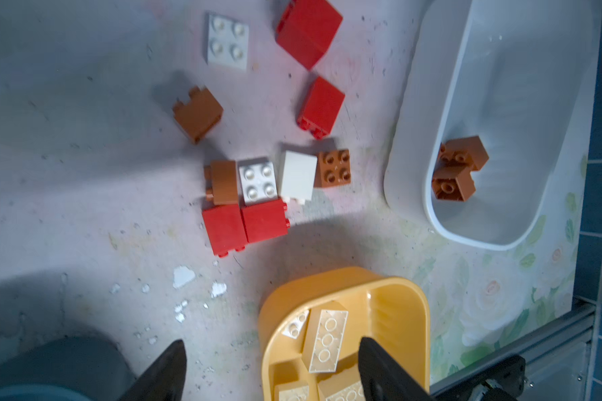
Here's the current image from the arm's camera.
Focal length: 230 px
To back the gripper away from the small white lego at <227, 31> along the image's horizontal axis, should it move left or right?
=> Right.
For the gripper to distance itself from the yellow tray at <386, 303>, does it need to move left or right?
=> Left.
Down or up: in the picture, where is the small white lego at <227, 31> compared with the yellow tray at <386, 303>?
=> Up.
